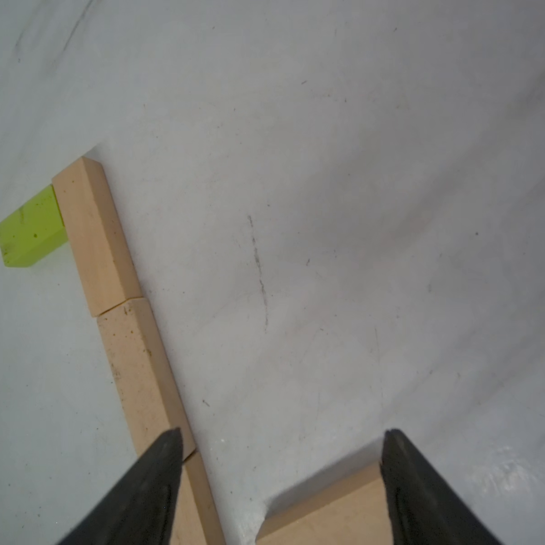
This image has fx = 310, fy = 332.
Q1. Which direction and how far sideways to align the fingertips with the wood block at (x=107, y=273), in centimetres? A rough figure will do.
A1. left by 10 centimetres

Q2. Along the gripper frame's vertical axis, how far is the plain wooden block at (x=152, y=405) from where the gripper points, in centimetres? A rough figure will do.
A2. down by 5 centimetres

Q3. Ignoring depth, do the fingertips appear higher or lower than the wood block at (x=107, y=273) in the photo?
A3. lower

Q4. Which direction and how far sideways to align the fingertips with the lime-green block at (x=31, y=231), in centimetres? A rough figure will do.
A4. left by 16 centimetres

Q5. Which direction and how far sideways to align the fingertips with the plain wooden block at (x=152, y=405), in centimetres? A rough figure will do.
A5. left by 7 centimetres

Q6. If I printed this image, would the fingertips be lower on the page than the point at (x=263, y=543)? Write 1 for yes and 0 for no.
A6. 0

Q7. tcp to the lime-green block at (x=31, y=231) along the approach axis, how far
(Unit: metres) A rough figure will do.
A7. approximately 0.13 metres

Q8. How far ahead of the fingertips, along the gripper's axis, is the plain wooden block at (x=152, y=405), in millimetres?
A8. approximately 57 millimetres

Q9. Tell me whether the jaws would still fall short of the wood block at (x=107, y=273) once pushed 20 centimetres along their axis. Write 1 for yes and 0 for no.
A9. 0

